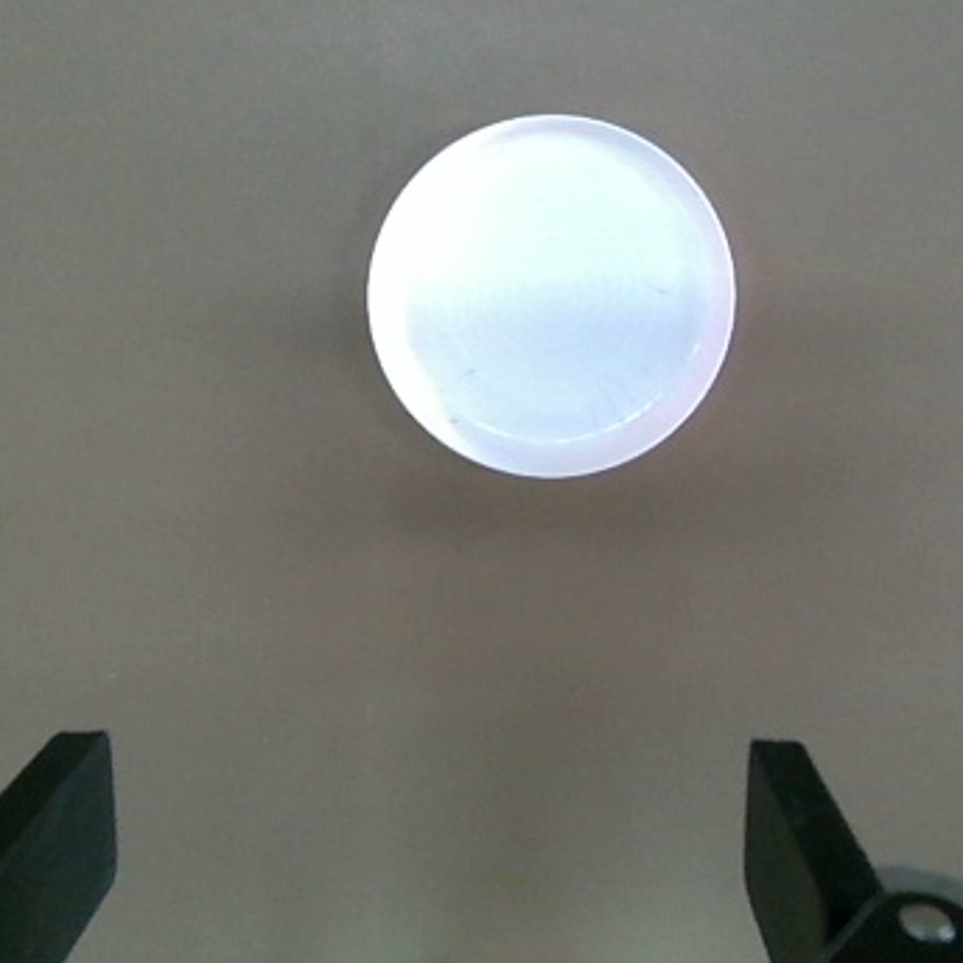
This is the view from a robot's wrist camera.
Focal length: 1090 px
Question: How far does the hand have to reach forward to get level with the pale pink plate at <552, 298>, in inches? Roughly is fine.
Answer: about 16 inches

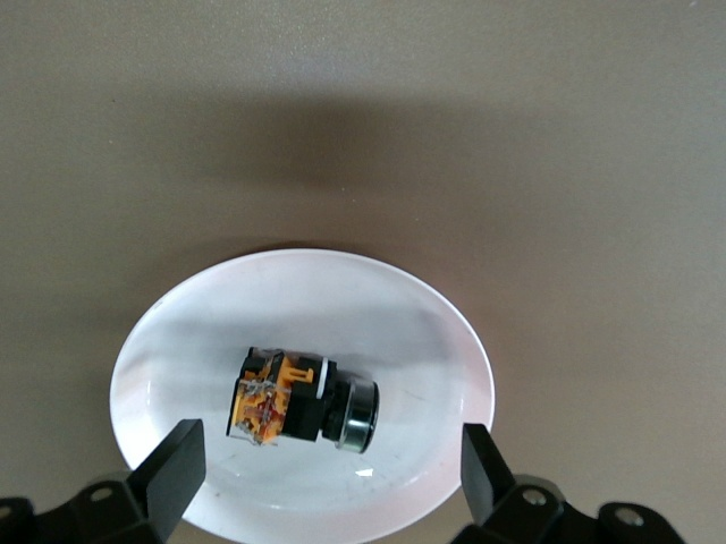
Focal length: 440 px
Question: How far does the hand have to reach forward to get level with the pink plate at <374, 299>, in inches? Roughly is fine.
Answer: about 2 inches

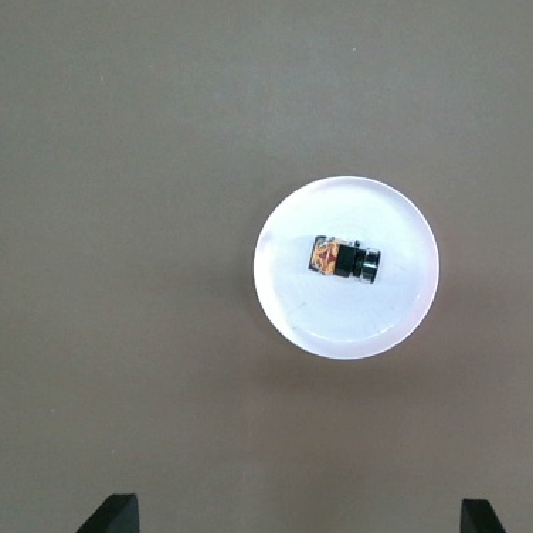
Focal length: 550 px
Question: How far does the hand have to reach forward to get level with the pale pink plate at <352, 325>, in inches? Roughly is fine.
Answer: about 16 inches

